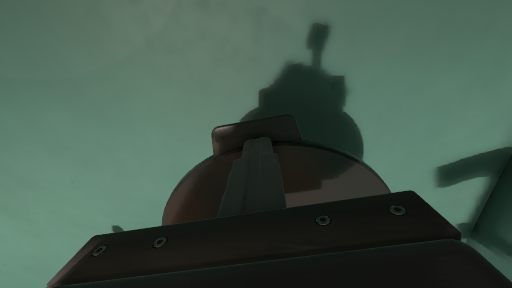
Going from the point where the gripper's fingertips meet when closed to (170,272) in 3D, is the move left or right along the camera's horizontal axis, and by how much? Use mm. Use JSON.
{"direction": "left", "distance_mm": 26}

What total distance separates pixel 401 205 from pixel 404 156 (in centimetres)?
44.9

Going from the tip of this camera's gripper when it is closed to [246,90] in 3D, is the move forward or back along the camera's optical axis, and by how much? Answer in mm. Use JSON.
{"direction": "forward", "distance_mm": 179}

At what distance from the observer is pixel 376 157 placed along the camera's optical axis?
17.31 inches

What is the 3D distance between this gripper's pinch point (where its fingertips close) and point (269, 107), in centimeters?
20.8

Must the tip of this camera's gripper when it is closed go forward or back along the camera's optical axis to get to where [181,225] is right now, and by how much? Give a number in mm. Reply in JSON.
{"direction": "back", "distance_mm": 109}

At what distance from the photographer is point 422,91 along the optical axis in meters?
0.368

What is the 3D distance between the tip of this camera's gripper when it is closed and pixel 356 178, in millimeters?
90

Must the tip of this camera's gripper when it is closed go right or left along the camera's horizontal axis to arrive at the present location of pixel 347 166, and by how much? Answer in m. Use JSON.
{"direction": "right", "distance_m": 0.076}

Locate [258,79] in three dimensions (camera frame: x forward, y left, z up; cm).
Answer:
(35.5, -0.4, 10.2)

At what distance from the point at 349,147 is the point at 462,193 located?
11.95 inches

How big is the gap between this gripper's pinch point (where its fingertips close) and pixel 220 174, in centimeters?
4.2

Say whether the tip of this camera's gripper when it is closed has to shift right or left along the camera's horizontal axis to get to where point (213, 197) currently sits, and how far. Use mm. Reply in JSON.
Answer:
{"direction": "left", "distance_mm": 43}

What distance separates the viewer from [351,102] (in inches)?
14.85

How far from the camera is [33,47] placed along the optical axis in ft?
1.072

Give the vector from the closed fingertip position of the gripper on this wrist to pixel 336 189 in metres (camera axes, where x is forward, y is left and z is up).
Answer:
(0.020, -0.071, -0.035)

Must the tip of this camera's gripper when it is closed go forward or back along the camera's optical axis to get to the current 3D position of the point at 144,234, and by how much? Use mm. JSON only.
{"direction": "back", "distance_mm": 110}

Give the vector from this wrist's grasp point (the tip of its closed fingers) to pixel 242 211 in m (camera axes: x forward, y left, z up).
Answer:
(-0.092, 0.009, -0.022)

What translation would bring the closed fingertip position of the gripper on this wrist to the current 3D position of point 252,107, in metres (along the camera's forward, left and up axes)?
(0.195, 0.009, 0.068)

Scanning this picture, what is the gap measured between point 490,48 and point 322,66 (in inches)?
9.70
